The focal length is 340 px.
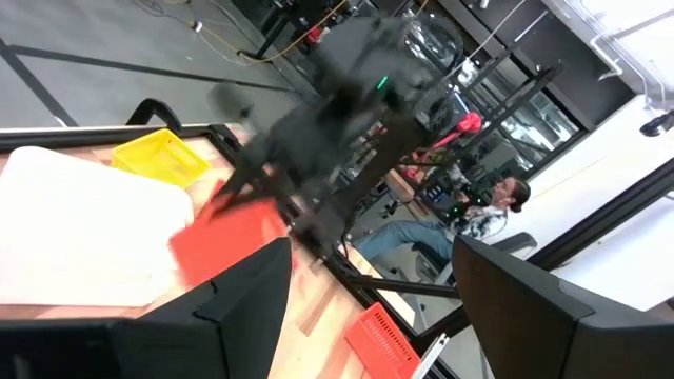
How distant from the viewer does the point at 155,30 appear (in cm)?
299.8

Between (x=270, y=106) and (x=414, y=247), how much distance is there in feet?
6.98

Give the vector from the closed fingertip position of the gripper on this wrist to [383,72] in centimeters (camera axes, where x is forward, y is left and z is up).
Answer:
(18.0, -2.7, 12.2)

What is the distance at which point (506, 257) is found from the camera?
0.286ft

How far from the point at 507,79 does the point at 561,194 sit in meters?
1.77

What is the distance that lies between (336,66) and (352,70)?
14 millimetres

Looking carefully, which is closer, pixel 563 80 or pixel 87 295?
pixel 87 295

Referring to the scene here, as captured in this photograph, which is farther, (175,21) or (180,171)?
(175,21)

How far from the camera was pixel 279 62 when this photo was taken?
4724 millimetres

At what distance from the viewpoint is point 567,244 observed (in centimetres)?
68.7

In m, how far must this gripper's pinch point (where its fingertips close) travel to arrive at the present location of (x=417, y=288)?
0.74

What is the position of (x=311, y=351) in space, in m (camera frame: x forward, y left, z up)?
(0.606, 0.052, -0.282)

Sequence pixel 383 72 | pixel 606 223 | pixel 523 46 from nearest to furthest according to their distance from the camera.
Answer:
pixel 383 72 → pixel 606 223 → pixel 523 46

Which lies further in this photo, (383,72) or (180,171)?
(180,171)

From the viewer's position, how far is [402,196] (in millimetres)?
2149

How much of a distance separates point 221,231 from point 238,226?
0.02 m

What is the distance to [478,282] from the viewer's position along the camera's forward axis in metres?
0.09

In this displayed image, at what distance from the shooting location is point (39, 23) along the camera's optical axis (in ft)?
6.46

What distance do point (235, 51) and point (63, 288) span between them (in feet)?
14.08

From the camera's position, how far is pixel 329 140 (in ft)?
1.06

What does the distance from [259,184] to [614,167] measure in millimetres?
5624

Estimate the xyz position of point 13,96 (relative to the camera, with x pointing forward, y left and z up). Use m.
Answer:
(1.512, 1.465, 0.433)

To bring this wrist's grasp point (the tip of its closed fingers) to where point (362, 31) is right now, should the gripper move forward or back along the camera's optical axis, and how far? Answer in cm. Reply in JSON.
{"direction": "forward", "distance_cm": 18.0}

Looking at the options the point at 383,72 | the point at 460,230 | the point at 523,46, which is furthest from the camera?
the point at 523,46

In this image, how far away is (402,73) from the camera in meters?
0.29

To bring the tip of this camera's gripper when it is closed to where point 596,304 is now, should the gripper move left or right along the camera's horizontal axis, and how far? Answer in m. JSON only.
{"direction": "right", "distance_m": 0.037}

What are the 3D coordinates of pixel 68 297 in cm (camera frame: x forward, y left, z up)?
(37.0, 29.8, -11.5)
